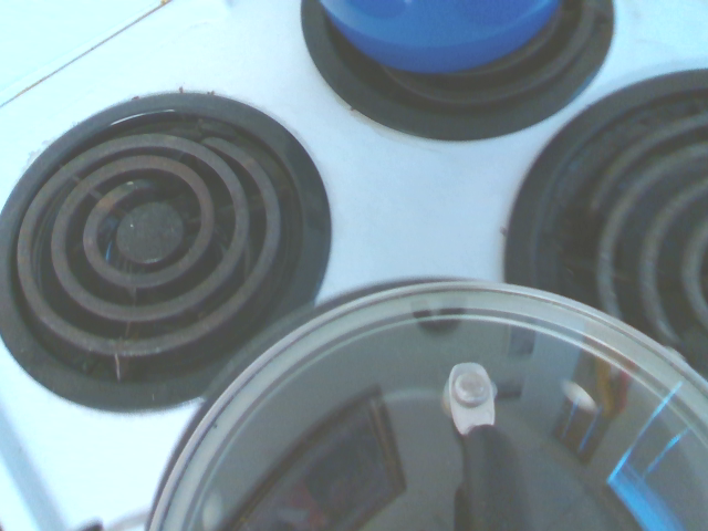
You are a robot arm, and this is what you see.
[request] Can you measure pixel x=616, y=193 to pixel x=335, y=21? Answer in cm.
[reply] around 17.4 centimeters
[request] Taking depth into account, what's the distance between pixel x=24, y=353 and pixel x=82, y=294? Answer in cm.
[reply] around 4.0 centimeters
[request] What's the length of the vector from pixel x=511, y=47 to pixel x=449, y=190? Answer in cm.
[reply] around 8.3 centimeters
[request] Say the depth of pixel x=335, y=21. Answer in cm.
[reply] around 36.8 centimeters
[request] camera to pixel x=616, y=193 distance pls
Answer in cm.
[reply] around 33.8 centimeters
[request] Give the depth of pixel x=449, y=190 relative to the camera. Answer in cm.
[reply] around 36.0 centimeters
